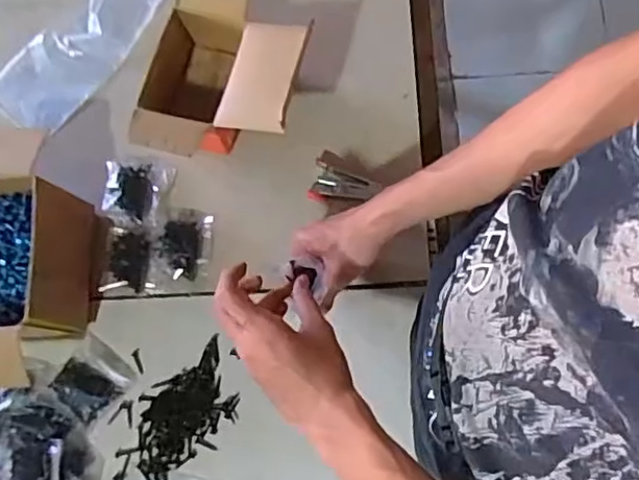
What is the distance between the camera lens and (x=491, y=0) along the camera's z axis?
1.591 m

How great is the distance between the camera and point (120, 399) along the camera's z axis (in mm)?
648

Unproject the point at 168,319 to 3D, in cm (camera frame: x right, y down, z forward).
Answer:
(-15.8, 8.4, 67.0)

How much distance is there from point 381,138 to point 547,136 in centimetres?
27.5

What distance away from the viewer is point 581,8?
160.9cm

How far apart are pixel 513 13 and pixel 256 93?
1.193 m

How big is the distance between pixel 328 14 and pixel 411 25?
9.8 centimetres

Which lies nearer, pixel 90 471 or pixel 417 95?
pixel 90 471

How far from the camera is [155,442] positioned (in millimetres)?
635

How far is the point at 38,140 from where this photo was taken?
65.0 centimetres

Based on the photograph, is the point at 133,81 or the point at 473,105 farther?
the point at 473,105

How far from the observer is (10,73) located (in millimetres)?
744

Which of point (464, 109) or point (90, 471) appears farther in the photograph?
point (464, 109)

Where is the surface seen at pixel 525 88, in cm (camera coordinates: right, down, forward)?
(51.1, -37.6, 152.5)

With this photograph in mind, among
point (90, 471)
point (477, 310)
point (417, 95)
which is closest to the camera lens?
point (477, 310)

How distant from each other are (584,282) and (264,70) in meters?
0.433

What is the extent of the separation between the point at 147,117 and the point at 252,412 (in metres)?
0.312

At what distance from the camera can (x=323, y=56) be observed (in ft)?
2.382

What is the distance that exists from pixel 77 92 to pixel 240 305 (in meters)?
0.426

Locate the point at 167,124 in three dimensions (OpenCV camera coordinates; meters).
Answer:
(-0.150, -0.114, 0.628)

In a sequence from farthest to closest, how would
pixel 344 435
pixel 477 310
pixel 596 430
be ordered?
pixel 344 435 → pixel 477 310 → pixel 596 430

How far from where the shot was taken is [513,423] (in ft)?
1.066

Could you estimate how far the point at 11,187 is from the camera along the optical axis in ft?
2.151
